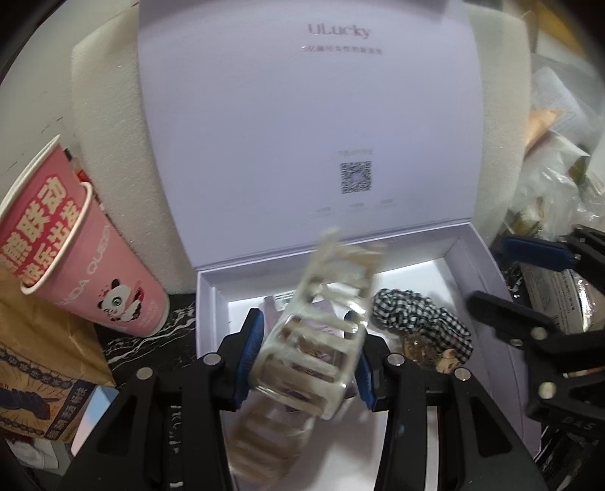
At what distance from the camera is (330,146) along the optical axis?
0.117 meters

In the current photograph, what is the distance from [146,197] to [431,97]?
19.5 cm

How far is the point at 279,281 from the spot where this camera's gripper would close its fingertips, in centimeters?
5.1

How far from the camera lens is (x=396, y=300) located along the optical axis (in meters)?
0.159

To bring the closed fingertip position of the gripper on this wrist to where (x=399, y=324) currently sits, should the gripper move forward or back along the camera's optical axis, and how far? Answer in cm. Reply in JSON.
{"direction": "forward", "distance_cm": 2.5}

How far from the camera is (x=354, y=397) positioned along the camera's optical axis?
5.83 inches

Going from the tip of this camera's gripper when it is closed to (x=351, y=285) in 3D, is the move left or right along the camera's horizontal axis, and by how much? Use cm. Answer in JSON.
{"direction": "right", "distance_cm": 1.9}

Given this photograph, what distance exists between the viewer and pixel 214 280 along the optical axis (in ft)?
0.522

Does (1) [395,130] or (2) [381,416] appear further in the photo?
(2) [381,416]

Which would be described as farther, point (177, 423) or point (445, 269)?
point (445, 269)

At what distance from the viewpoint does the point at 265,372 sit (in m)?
0.069

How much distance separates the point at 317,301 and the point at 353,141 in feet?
0.297

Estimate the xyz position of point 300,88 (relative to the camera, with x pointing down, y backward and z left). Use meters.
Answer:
(-0.086, -0.098, 0.001)

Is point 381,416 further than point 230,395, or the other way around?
point 381,416

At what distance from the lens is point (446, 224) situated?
6.30 inches

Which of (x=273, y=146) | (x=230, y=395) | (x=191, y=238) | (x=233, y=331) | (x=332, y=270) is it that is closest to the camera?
(x=230, y=395)

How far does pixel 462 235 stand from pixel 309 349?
0.179 m

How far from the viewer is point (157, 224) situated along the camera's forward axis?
0.460ft

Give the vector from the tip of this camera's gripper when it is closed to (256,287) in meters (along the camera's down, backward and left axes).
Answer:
(-0.009, -0.049, 0.036)

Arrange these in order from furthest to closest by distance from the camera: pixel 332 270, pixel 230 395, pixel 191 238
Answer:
1. pixel 191 238
2. pixel 332 270
3. pixel 230 395

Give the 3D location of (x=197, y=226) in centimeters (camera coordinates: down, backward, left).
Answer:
(-1.8, -13.2, 6.4)

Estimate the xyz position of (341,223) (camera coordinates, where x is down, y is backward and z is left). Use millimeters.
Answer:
(-21, -145, -25)

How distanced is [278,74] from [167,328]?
220mm

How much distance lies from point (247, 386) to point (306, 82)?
140mm

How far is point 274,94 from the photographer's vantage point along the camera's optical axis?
0.098 metres

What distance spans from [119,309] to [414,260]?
9.80 inches

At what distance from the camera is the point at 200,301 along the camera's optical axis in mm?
139
